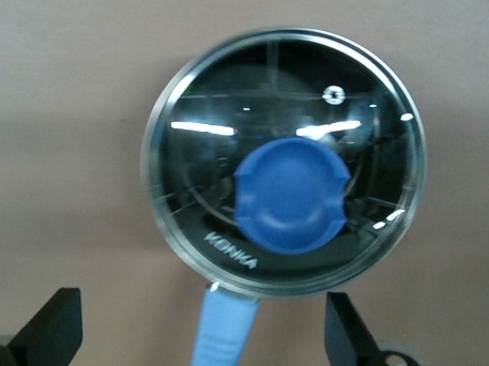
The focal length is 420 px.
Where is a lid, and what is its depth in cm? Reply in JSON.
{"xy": [283, 165], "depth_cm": 21.1}
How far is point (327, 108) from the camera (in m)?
0.243
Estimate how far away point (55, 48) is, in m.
0.326
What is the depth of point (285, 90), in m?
0.246
